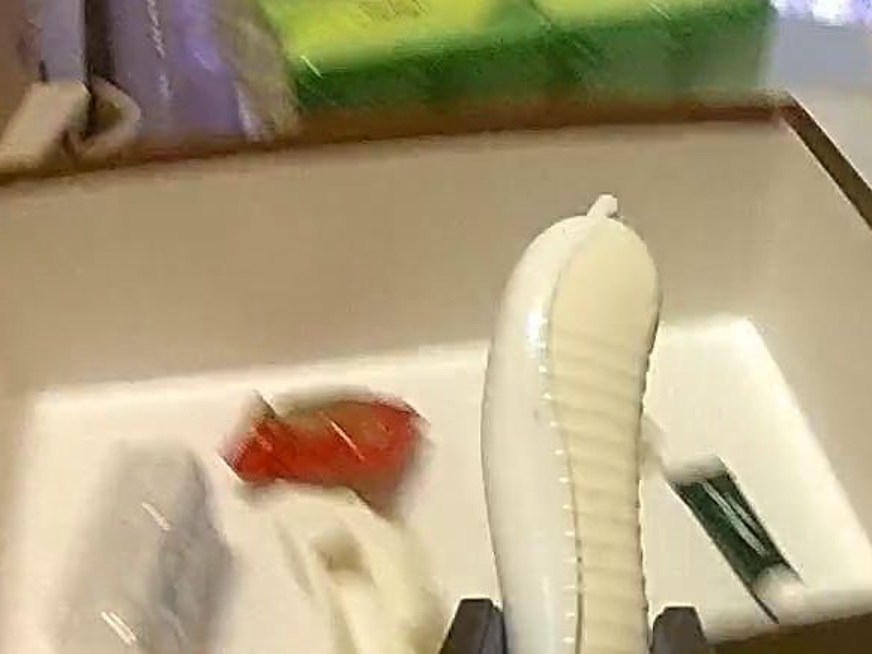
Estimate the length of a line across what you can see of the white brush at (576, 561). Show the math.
True span ≈ 1.9 cm
Opposite edges: (496, 560), (644, 563)
Span in pixels = √((644 − 496)² + (563 − 560)²) = 148 px
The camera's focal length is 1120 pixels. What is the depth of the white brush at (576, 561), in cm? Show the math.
Distance = focal length × true span / span in pixels = 1120 × 1.9 / 148 = 14.4 cm
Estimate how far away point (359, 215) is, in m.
0.434
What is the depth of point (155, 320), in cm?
43.9
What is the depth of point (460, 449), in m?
0.449
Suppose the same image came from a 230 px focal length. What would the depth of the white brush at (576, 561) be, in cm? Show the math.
Distance = focal length × true span / span in pixels = 230 × 1.9 / 148 = 3.0 cm
